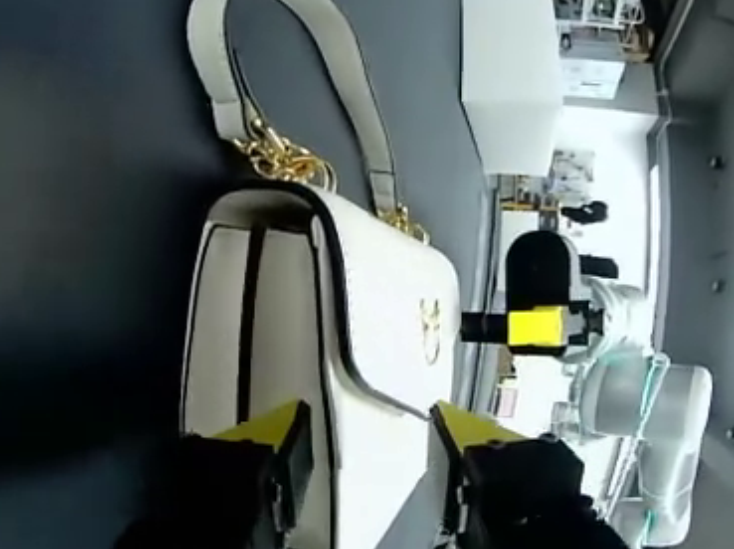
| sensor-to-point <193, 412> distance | 5.0 inches |
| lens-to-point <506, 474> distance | 3.0 inches |
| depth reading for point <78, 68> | 3.1 inches |
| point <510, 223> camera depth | 64.2 inches |
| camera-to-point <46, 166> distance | 3.0 inches |
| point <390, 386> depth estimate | 5.7 inches |
